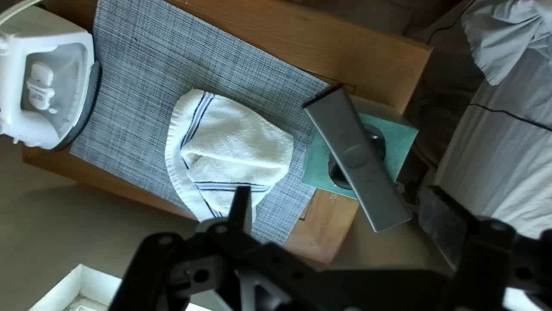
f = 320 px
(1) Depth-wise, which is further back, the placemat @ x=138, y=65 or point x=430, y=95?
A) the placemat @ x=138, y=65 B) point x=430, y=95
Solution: B) point x=430, y=95
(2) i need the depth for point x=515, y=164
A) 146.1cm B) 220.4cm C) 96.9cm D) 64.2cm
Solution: D) 64.2cm
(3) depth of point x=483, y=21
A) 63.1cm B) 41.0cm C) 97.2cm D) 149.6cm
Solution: A) 63.1cm
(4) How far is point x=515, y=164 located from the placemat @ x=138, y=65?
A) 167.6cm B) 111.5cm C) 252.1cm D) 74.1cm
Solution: D) 74.1cm
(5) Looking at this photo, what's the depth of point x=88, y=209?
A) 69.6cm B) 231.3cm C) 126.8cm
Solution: A) 69.6cm
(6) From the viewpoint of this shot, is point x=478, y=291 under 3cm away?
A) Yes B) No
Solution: B) No
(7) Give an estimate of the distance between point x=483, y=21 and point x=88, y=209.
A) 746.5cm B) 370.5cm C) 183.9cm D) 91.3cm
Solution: D) 91.3cm
